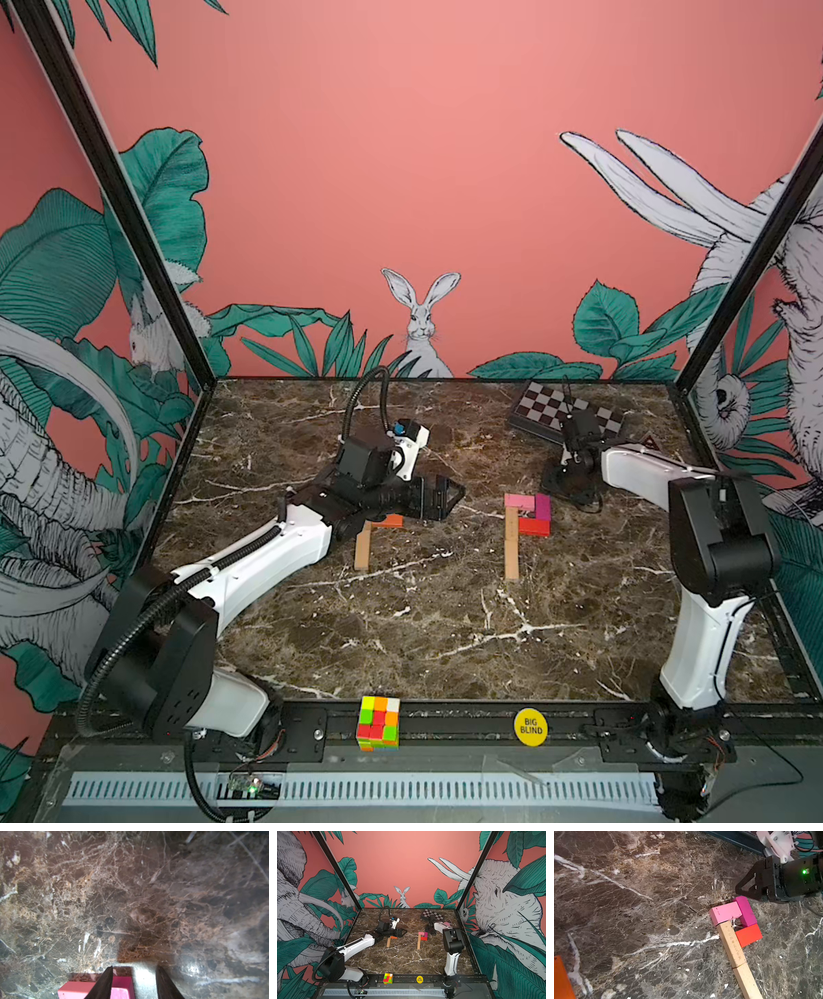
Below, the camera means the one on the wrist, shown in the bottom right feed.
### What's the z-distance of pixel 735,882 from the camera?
Around 369 millimeters

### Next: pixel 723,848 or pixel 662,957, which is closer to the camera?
Pixel 662,957

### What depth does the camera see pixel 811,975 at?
Around 348 millimeters

